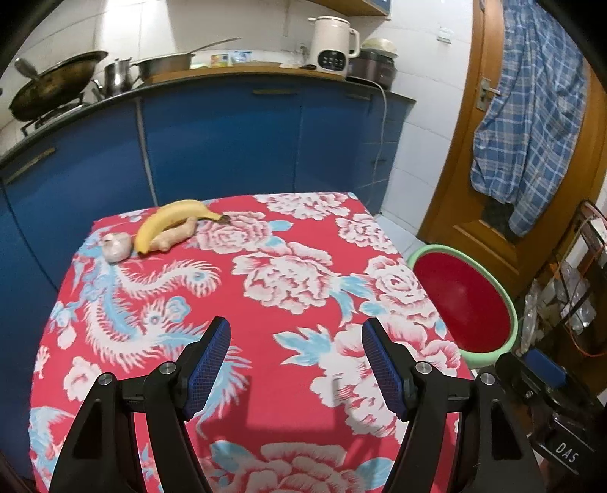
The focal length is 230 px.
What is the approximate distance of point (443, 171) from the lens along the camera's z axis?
996 millimetres

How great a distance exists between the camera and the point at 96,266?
0.27m

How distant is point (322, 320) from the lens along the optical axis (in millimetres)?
252

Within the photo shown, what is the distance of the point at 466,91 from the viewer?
677 mm

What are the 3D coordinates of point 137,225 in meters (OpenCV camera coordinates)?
(-0.296, -0.063, 0.356)

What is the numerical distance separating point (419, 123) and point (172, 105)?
46.27 inches

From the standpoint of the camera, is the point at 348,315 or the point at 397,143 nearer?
the point at 348,315

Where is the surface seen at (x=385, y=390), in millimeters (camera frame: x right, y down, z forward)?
(34, 51, 77)

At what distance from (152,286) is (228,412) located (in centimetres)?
18.7

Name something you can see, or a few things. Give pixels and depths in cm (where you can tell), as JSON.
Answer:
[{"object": "brown wooden door", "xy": [463, 208], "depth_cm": 99.4}, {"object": "white electric kettle", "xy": [334, 47]}, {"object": "dark rice cooker", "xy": [373, 66], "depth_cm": 82.0}, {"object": "blue plaid shirt", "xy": [531, 125]}, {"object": "banana", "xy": [170, 220], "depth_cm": 33.7}, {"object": "blackened wok", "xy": [53, 89]}]

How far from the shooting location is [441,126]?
2.952ft

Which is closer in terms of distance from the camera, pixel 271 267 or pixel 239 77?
pixel 271 267

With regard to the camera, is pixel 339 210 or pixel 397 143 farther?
pixel 397 143

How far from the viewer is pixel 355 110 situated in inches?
29.97

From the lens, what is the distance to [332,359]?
0.716 feet

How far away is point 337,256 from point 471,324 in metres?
0.36

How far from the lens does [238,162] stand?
606mm

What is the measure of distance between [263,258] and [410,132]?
47.88 inches
